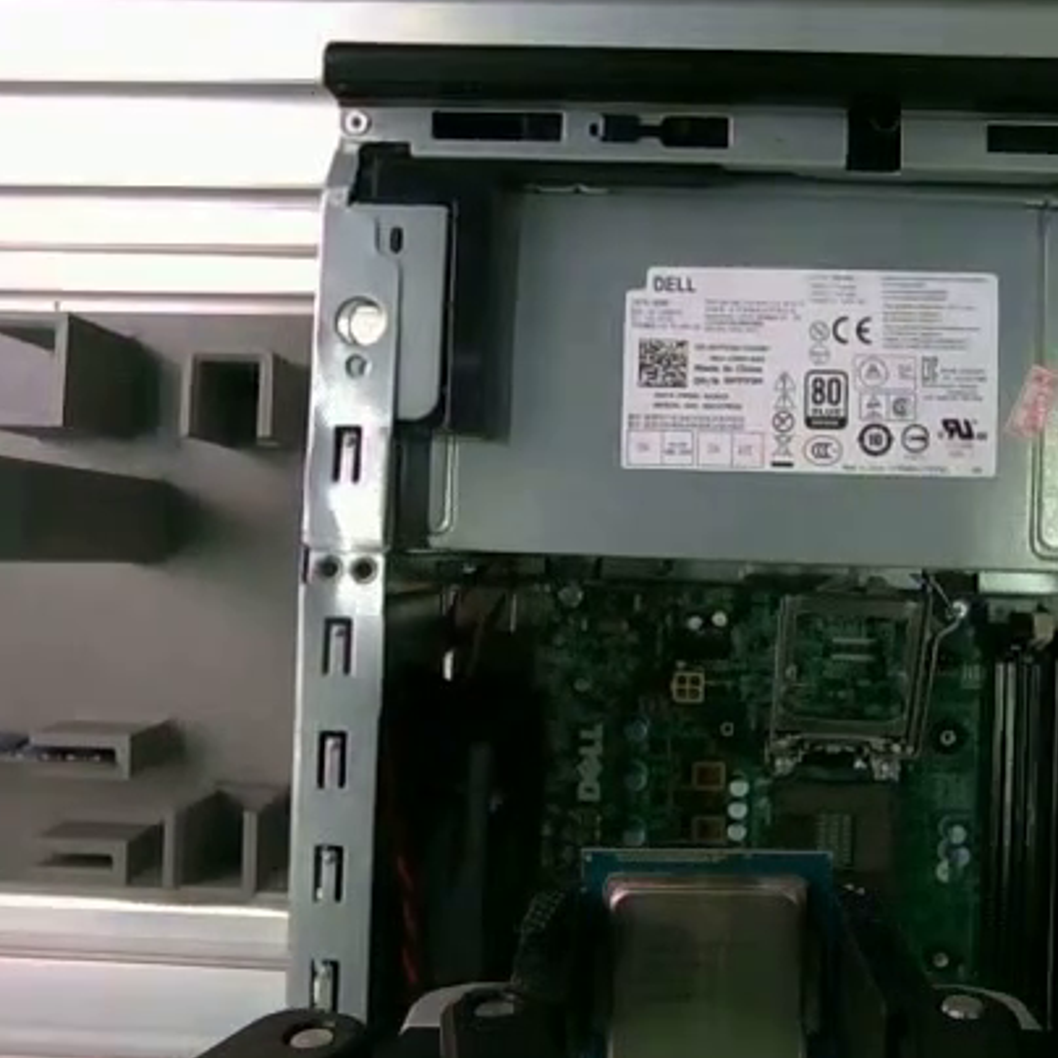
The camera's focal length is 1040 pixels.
> Looking at the picture, what's the actual width of the white label at <797, 373> in cm? Digits only.
4.2
> Need to know how long the white label at <797, 373> is before moving on. Measure in cm. Digits only.
7.7
